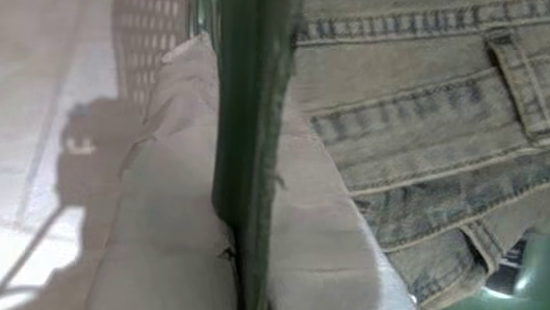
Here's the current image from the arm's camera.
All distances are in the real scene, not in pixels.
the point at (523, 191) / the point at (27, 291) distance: 48.7 centimetres
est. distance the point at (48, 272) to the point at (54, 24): 25.1 centimetres
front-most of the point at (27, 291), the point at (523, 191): the point at (523, 191)
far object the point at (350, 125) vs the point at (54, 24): the point at (54, 24)
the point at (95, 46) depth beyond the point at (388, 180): 36.7 centimetres
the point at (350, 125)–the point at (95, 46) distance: 43.3 centimetres
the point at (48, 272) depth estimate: 65.3 centimetres
